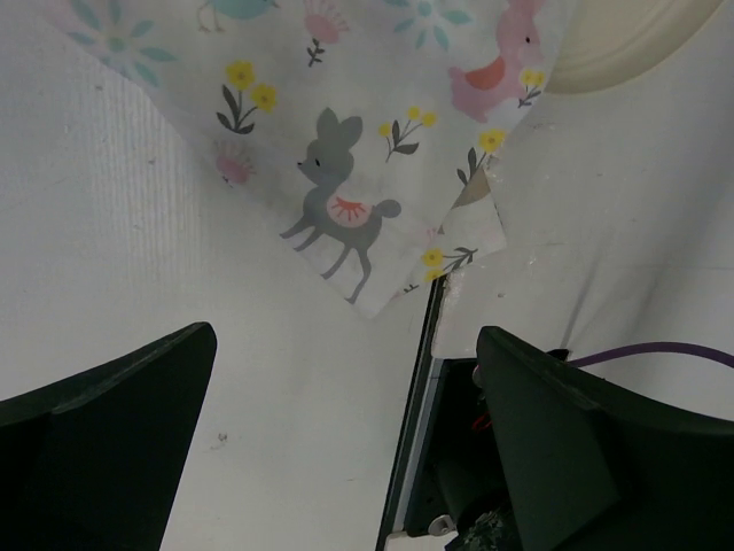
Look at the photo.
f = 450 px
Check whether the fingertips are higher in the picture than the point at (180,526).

Yes.

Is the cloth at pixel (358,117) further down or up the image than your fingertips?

In the image, the cloth at pixel (358,117) appears further up.

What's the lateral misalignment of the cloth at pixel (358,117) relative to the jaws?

The sideways correction needed to align the end effector with the cloth is 0.3 centimeters to the right.

